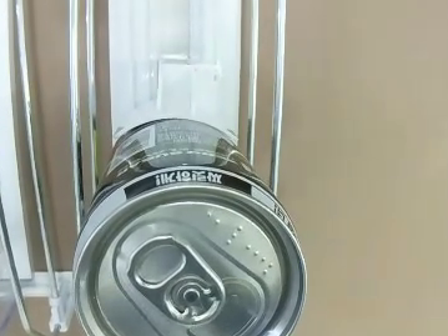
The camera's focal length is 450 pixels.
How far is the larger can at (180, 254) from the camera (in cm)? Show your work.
Actual span ~ 5.4 cm
Opposite edges: (88, 216), (301, 304)
Span in the image = sqrt((301 - 88)**2 + (304 - 216)**2) = 230 px
Distance = focal length * actual span / span in the image = 450 * 5.4 / 230 = 10.6 cm
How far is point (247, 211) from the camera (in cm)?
9.6
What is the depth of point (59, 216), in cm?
25.0
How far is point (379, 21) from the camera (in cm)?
21.4
